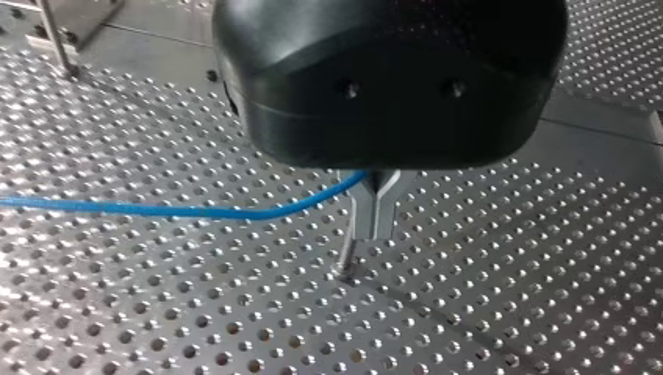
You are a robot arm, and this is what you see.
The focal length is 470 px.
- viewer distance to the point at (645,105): 511 millimeters
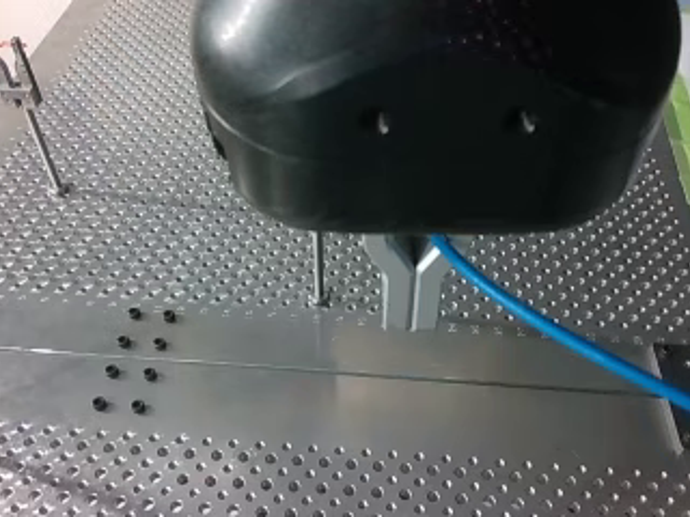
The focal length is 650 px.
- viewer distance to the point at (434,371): 539 millimeters
